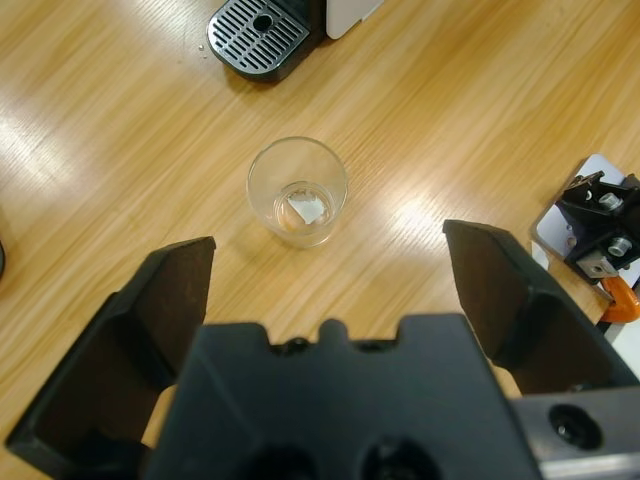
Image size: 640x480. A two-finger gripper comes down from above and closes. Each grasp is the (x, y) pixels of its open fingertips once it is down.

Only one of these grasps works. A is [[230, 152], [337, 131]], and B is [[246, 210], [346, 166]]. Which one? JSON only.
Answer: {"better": "B", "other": "slips"}

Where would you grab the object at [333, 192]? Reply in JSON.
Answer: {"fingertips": [[242, 198], [352, 172]]}

